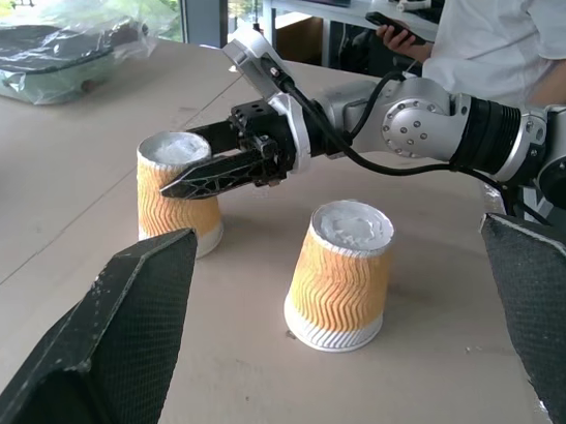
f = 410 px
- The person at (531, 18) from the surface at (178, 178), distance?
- ~0.978 m
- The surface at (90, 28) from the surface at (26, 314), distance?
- ~0.506 m
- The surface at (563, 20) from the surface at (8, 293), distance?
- ~1.097 m
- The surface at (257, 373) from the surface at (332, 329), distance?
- ~0.057 m
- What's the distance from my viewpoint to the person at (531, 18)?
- ~0.901 m
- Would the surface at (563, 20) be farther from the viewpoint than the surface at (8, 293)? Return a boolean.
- true
